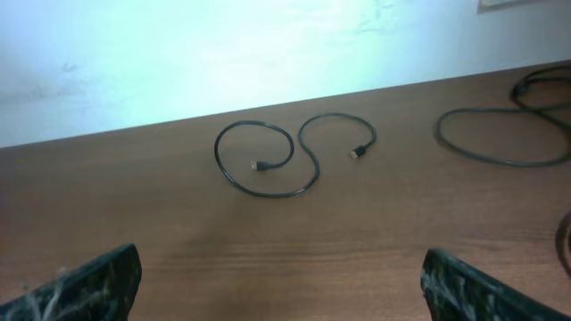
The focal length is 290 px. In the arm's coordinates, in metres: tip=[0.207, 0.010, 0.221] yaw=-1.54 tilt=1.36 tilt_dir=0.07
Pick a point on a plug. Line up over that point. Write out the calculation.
Plug: pixel (359, 151)
Going straight down, the gripper lands: below the image
Error right in the image ~ 0.087 m
Error up in the image ~ 0.341 m
Image right, in the arm's axes = (cos(yaw), sin(yaw)) = (cos(-1.54), sin(-1.54)) = (0.031, -1.000)
Image up, in the arm's axes = (-sin(yaw), cos(yaw)) = (1.000, 0.031)
Move = error right * image right + error up * image up = 0.087 * (0.031, -1.000) + 0.341 * (1.000, 0.031) = (0.344, -0.076) m
Target = tip + move = (0.207, 0.010) + (0.344, -0.076) = (0.551, -0.066) m
Distance to move = sqrt(0.344**2 + (-0.076)**2) = 0.352 m
Lined up already (within 0.02 m)? 0.352 >= 0.02, so no
